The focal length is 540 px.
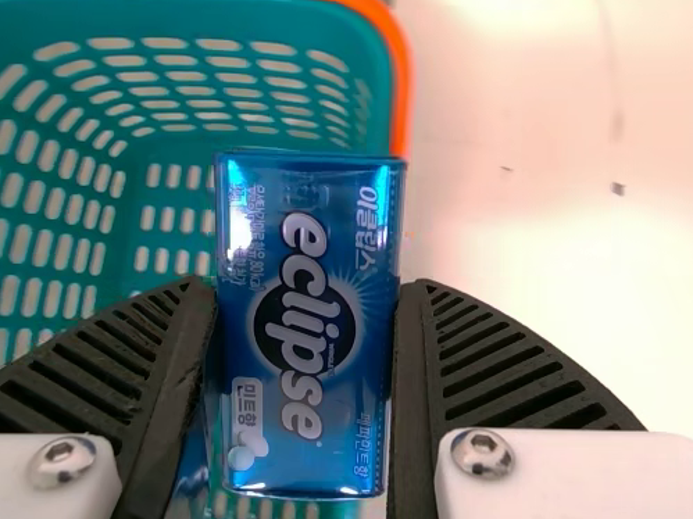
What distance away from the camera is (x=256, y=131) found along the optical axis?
427mm

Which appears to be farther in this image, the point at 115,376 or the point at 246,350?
the point at 246,350

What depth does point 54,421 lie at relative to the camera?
0.264 feet

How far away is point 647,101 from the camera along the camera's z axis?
0.29 m

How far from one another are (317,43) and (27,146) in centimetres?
20.4

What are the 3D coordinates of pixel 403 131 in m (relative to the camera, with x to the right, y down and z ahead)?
(0.025, -0.055, 0.232)

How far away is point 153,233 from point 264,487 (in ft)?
1.21

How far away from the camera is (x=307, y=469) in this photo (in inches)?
4.65

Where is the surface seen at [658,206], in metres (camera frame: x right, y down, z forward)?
(0.163, -0.028, 0.280)

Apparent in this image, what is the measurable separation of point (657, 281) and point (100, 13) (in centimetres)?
33.0

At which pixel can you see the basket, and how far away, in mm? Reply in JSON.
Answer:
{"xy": [67, 45], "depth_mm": 321}

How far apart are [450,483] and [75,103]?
389mm

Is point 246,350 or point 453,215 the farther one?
point 453,215

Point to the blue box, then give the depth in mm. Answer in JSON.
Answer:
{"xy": [304, 408], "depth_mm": 116}

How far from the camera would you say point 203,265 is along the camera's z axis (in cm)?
44.5

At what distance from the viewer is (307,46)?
300 mm

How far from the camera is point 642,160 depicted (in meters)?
0.28

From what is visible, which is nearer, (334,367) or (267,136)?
(334,367)

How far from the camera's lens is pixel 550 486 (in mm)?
63
